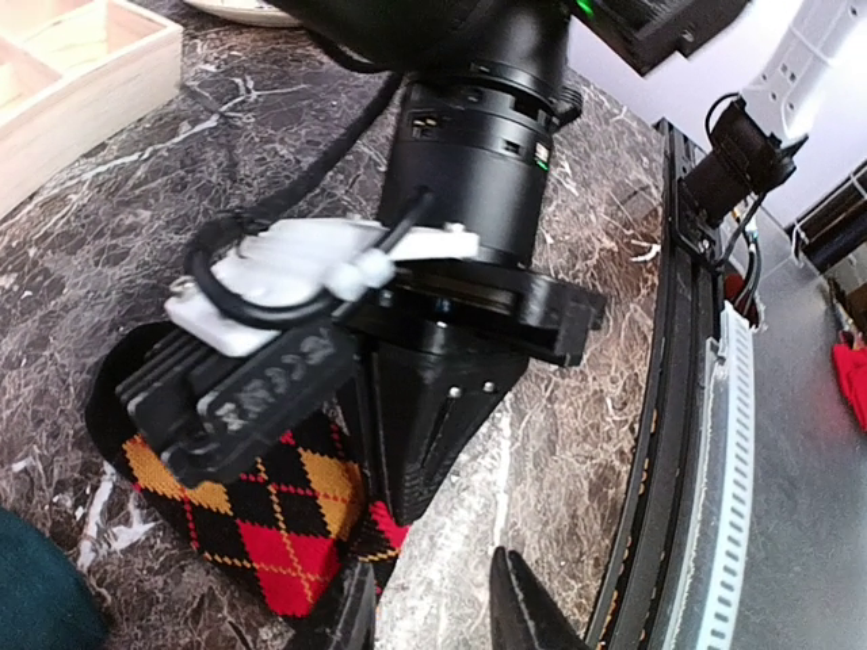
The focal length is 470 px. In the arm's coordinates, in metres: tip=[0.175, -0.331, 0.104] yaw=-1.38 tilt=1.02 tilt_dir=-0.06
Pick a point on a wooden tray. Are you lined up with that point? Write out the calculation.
Wooden tray: at (88, 67)
Spot straight below the gripper: (341, 576)
Offset right in the picture ≈ -0.173 m
Offset up in the picture ≈ 0.205 m
Picture right, in the arm's axes = (cos(yaw), sin(yaw)) = (cos(-1.38), sin(-1.38)) = (0.190, -0.982)
Picture up, in the arm's axes = (-sin(yaw), cos(yaw)) = (0.982, 0.190)
Move = offset right × picture right + offset up × picture up = -0.173 × (0.190, -0.982) + 0.205 × (0.982, 0.190) = (0.168, 0.209) m
New position = tip + move = (0.175, -0.331) + (0.168, 0.209) = (0.343, -0.122) m
Length of the move = √(0.168² + 0.209²) = 0.268 m
Lined up (within 0.02 m)? 0.268 ≥ 0.02, so no
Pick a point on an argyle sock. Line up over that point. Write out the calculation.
Argyle sock: at (278, 528)
Spot straight below the gripper: (341, 576)
Offset right in the picture ≈ -0.026 m
Offset up in the picture ≈ 0.016 m
Picture right, in the arm's axes = (cos(yaw), sin(yaw)) = (cos(-1.38), sin(-1.38)) = (0.190, -0.982)
Picture up, in the arm's axes = (-sin(yaw), cos(yaw)) = (0.982, 0.190)
Move = offset right × picture right + offset up × picture up = -0.026 × (0.190, -0.982) + 0.016 × (0.982, 0.190) = (0.011, 0.029) m
New position = tip + move = (0.175, -0.331) + (0.011, 0.029) = (0.186, -0.302) m
Length of the move = √(0.011² + 0.029²) = 0.031 m
Lined up before moving (within 0.02 m)? 0.031 ≥ 0.02, so no
